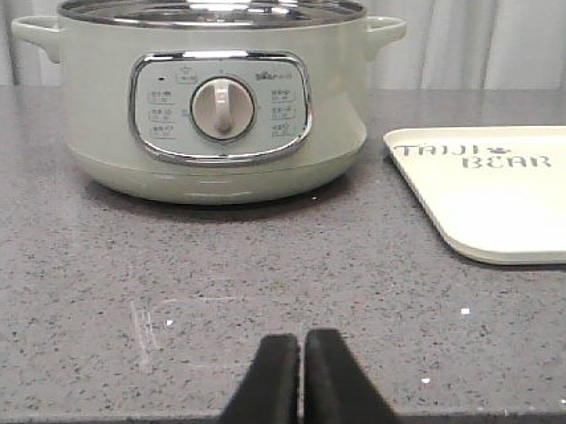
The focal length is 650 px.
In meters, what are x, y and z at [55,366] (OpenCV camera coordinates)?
(-0.108, 0.073, 0.316)

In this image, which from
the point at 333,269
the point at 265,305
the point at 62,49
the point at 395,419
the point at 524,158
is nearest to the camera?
the point at 395,419

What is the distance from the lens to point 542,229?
1.456 ft

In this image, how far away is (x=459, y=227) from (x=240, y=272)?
15.4 cm

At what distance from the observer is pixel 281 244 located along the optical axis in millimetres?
437

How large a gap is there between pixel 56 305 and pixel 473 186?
328 millimetres

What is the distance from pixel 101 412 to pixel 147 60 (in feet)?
0.749

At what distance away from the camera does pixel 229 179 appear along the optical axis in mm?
451

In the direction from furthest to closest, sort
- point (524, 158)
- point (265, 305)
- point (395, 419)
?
1. point (524, 158)
2. point (265, 305)
3. point (395, 419)

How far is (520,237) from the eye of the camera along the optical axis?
0.431 m

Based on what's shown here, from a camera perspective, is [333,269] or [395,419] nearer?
[395,419]

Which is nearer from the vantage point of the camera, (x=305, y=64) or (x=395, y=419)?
(x=395, y=419)

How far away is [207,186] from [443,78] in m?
0.530

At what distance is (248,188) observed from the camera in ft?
1.503

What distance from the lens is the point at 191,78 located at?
0.420 meters

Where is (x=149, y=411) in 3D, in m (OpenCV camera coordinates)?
(-0.058, 0.087, 0.288)

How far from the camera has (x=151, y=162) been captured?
1.467 ft

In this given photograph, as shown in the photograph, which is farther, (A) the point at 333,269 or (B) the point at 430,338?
(A) the point at 333,269

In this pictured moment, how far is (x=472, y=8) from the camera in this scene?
0.858 m

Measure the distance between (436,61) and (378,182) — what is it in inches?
15.34

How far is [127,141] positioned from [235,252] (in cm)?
10.7

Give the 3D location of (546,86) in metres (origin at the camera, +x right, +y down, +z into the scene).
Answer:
(0.357, -0.170, 0.887)

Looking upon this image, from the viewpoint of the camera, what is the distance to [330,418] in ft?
0.285
